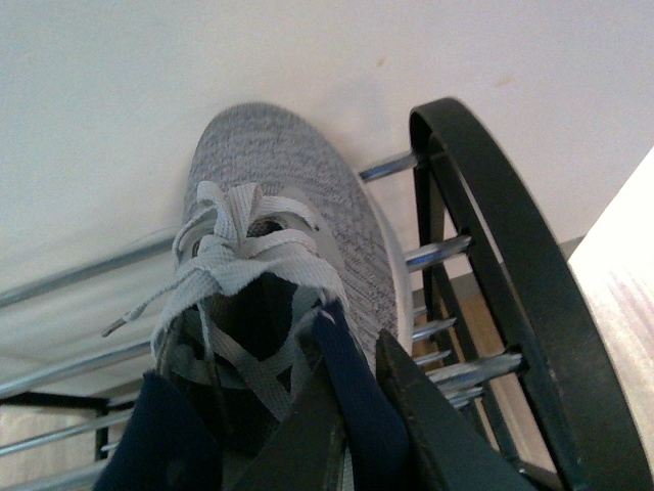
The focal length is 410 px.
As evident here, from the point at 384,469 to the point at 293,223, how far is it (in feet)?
0.266

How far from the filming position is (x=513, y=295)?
124 mm

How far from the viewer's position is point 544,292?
11.9 centimetres

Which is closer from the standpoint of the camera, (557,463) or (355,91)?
(557,463)

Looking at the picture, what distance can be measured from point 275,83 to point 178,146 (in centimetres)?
6.5

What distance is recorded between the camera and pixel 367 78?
0.221 m

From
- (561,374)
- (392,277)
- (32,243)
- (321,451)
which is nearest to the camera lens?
(321,451)

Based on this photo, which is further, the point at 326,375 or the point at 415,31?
the point at 415,31

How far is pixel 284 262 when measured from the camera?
0.316 feet

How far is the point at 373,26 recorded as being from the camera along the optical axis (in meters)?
0.197

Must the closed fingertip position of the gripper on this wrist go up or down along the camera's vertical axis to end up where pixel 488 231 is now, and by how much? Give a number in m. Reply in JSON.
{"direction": "up", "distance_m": 0.029}

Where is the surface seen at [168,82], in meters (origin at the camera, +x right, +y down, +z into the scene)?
(-0.076, -0.080, 0.193)

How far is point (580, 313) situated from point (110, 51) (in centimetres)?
20.5

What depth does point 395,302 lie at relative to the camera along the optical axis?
14.7cm

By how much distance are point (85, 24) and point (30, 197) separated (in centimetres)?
11.4

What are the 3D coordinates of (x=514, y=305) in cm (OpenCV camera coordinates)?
(5.8, 1.7, 12.6)

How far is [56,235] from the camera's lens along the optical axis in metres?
0.258

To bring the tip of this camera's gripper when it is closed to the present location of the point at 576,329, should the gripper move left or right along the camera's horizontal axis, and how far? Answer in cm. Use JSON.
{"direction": "right", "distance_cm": 6.2}

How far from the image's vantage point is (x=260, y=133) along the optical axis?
187 millimetres

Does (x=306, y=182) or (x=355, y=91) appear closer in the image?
(x=306, y=182)

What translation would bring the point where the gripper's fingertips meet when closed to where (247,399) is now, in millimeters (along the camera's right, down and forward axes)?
(-29, 18, 10)

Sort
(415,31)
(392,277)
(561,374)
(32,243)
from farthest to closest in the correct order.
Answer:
(32,243) → (415,31) → (392,277) → (561,374)

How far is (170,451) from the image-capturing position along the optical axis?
0.079 m

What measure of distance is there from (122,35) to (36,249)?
0.542 feet

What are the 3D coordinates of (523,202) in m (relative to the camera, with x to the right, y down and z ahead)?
(0.065, -0.016, 0.133)

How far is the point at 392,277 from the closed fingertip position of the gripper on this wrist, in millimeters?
55
